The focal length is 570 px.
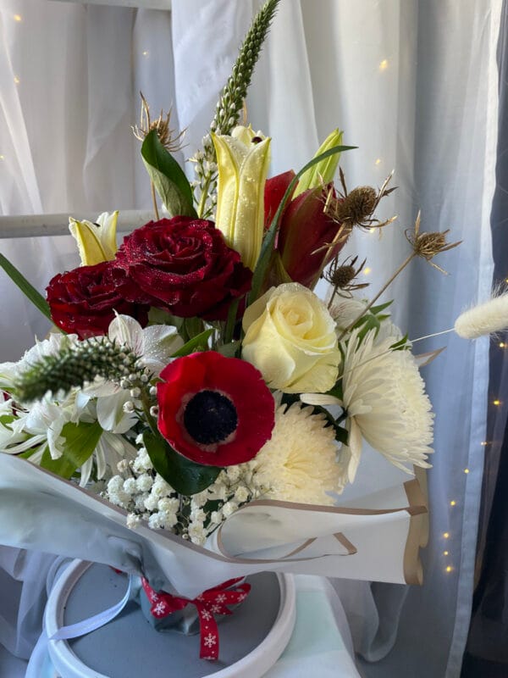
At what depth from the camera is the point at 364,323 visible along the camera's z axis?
49 centimetres

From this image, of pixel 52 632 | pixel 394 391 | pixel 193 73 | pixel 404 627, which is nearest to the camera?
pixel 394 391

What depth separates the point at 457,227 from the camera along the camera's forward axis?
99cm

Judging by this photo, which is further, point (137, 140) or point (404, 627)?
point (404, 627)

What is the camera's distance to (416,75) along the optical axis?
99 centimetres

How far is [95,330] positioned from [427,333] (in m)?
0.79

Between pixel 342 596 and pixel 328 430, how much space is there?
0.80 m

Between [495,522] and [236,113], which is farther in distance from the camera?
[495,522]

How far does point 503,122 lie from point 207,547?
866 millimetres

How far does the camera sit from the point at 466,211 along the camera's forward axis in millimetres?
974

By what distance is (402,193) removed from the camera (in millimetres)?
1002

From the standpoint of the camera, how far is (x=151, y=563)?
1.57 ft

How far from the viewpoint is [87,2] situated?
0.86 m

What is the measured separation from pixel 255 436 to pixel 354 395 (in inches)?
4.0

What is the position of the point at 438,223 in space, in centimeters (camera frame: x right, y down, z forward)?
(33, -21, 102)

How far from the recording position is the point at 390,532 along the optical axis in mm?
417

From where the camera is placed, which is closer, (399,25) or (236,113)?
(236,113)

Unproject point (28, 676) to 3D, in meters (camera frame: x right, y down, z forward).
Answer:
(-0.25, 0.37, 0.62)

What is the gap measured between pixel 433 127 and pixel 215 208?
61 cm

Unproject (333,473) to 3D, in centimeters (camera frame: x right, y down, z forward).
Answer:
(6, 10, 44)

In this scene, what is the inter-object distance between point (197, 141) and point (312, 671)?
2.43ft

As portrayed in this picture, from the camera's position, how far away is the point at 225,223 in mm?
454

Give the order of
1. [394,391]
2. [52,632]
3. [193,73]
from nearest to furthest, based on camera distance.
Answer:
[394,391] → [52,632] → [193,73]
